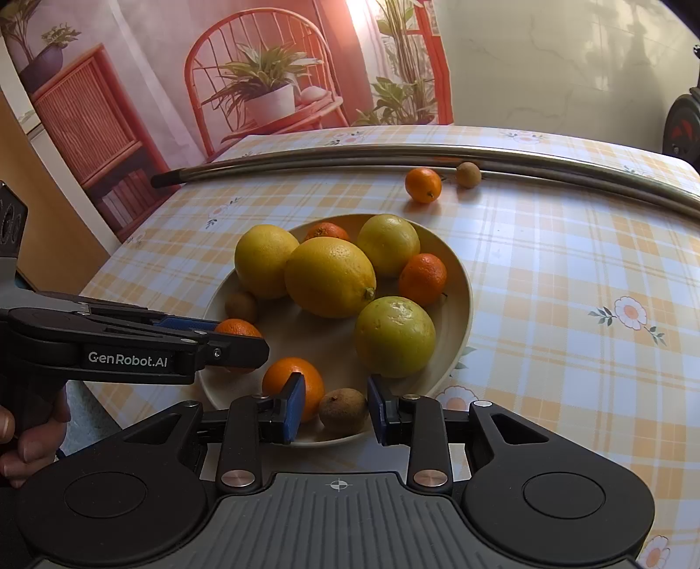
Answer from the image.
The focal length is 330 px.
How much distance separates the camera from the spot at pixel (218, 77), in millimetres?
Approximately 615 millimetres.
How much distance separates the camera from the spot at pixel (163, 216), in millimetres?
Approximately 483 millimetres.
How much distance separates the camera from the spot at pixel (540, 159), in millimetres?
Approximately 267 millimetres.
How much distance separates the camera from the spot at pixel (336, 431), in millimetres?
Approximately 143 millimetres.
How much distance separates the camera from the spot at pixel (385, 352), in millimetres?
Approximately 170 millimetres.
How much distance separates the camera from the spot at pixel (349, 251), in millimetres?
Approximately 203 millimetres.
